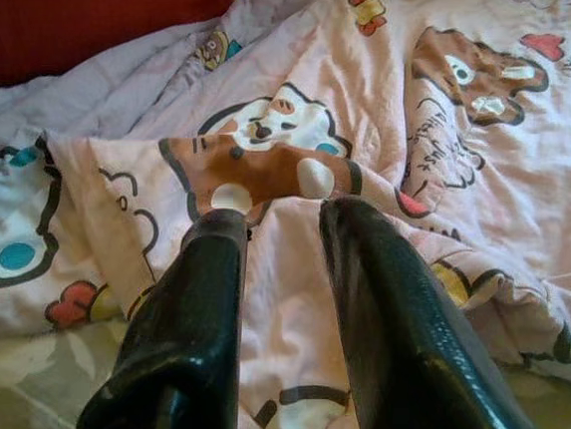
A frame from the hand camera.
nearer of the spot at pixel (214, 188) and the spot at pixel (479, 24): the spot at pixel (214, 188)
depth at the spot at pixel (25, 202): 383 mm
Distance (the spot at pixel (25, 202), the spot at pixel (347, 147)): 346 mm
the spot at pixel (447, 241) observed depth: 301 mm
